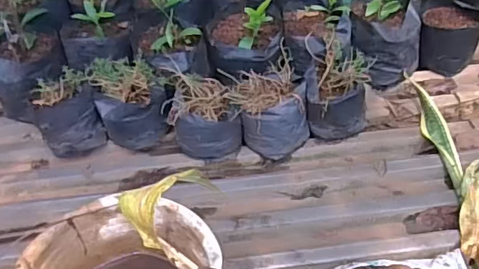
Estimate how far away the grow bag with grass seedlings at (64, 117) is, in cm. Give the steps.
Endpoints: (64, 66), (92, 151)
Actual span ≈ 17.2 cm
Span in the image = sqrt((92 - 64)^2 + (151 - 66)^2) = 89 px
Focal length ≈ 520 px
Depth = focal length * actual span / span in the image = 520 * 17.2 / 89 = 100.5 cm
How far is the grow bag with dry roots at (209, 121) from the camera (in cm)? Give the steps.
Endpoints: (201, 76), (201, 160)
Actual span ≈ 16.2 cm
Span in the image = 160 - 76 = 84 px
Depth = focal length * actual span / span in the image = 520 * 16.2 / 84 = 100.3 cm
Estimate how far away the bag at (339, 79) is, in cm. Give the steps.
Endpoints: (334, 31), (324, 140)
Actual span ≈ 21.9 cm
Span in the image = sqrt((334 - 324)^2 + (140 - 31)^2) = 109 px
Depth = focal length * actual span / span in the image = 520 * 21.9 / 109 = 104.5 cm
